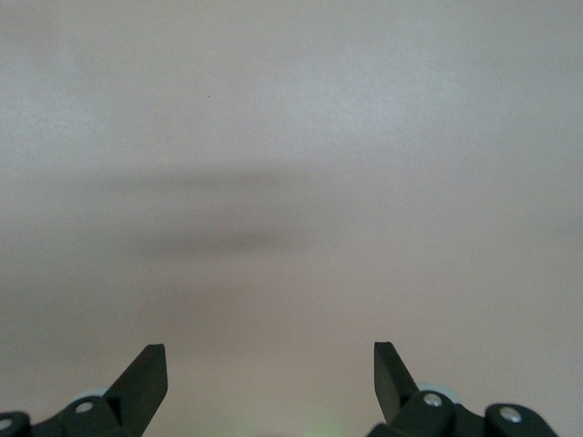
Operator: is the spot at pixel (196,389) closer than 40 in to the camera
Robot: yes
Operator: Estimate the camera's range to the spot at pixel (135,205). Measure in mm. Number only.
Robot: 588
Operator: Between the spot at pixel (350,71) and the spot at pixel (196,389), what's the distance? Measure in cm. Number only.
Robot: 63
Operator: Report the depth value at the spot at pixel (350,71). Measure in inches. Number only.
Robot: 21
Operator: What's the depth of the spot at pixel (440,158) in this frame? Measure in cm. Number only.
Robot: 56
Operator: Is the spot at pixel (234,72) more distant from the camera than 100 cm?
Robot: no
